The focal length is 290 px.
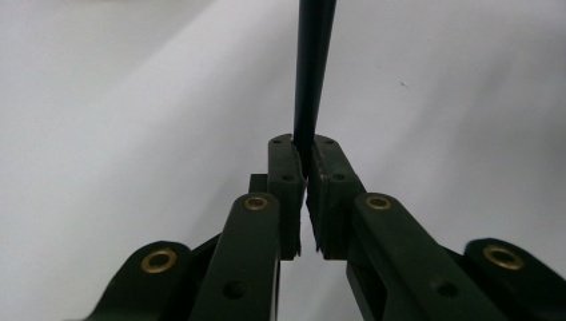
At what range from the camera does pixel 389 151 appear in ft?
0.535

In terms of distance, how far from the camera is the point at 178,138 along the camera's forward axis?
16.0 cm

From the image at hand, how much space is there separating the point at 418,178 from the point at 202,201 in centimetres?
11.6

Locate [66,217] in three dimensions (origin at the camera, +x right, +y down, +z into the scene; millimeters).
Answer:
(-107, 28, 142)

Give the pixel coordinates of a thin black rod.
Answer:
(314,66)

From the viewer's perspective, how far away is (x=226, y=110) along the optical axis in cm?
16.8

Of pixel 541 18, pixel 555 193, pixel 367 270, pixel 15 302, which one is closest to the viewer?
pixel 367 270

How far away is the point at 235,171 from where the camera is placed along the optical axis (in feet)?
0.508

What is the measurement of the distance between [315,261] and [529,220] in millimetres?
117

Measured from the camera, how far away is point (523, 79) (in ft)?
0.612

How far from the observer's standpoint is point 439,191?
156 millimetres

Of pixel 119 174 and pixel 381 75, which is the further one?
pixel 381 75

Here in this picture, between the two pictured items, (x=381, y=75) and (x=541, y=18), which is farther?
(x=541, y=18)

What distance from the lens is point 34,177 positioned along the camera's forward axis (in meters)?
0.149

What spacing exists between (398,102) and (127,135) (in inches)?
6.23

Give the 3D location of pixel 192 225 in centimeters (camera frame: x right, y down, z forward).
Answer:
(-4.5, 3.2, 14.3)

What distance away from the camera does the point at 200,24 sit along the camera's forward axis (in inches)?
7.50

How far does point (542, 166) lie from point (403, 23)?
0.123m
